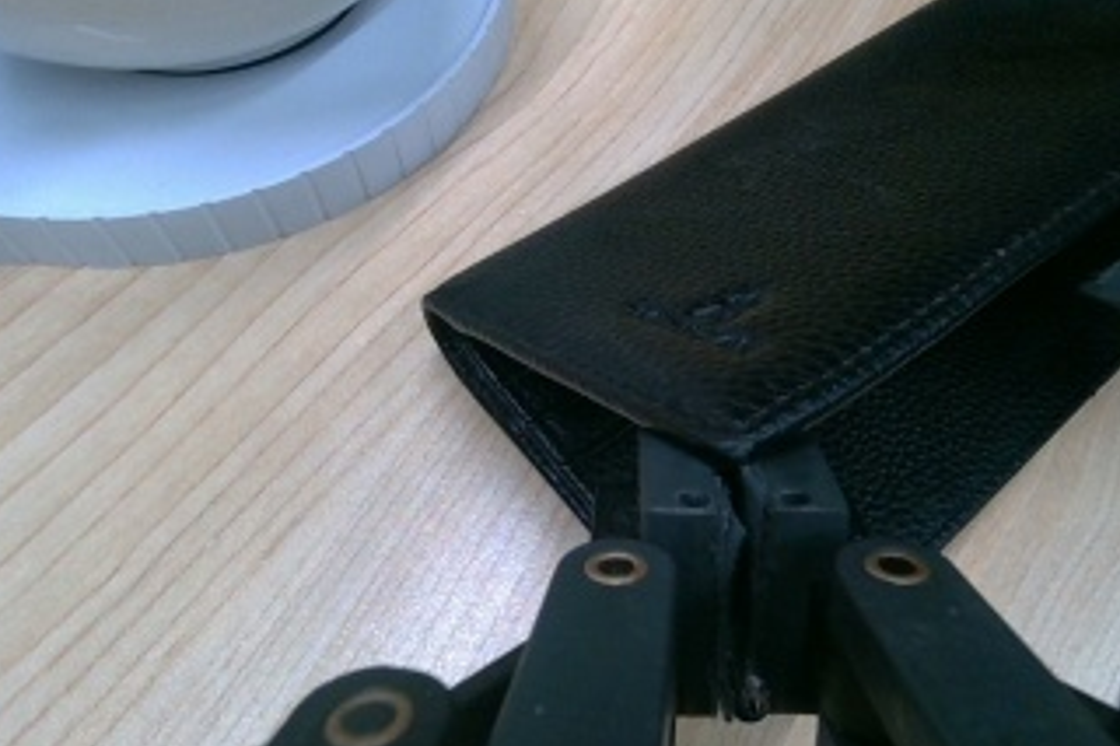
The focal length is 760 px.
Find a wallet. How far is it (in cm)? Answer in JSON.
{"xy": [810, 288], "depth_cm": 9.6}
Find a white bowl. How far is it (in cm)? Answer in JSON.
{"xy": [96, 26], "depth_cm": 13.0}
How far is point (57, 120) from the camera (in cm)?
15.7
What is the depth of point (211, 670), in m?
0.126
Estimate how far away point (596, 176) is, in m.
0.180
